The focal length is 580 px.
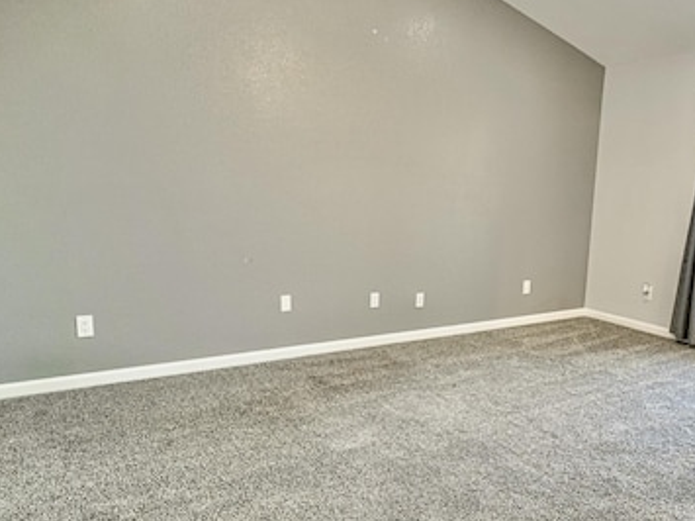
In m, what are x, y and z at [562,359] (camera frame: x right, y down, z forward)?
(1.62, 0.74, 4.13)

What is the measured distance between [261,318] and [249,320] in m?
0.08

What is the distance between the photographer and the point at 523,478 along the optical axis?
7.99 ft

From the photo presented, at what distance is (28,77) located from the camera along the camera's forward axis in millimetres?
3579

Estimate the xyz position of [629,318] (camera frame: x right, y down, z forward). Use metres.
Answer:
(2.61, 0.53, 5.02)

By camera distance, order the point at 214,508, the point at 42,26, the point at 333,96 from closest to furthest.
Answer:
the point at 214,508 < the point at 42,26 < the point at 333,96

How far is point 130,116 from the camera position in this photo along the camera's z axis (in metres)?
3.76

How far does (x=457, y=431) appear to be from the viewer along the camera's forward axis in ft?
9.71

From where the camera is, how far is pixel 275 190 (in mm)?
4136

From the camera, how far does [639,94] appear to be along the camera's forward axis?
4883 millimetres

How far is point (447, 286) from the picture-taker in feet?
15.7

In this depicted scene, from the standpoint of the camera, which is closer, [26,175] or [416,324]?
[26,175]

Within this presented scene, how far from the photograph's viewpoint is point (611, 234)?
5.17 m

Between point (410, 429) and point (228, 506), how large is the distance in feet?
3.33

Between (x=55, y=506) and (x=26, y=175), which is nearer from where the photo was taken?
(x=55, y=506)

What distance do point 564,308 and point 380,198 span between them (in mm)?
2261

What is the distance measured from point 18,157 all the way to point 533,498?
10.6 ft

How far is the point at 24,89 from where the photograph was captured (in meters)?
3.58

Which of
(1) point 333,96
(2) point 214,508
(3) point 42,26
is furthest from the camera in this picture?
(1) point 333,96

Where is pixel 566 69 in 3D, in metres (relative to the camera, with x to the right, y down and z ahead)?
(1.97, -1.71, 5.04)

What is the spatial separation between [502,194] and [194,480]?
3.40 meters

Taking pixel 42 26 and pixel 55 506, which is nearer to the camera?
pixel 55 506

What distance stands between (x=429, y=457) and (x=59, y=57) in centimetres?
293
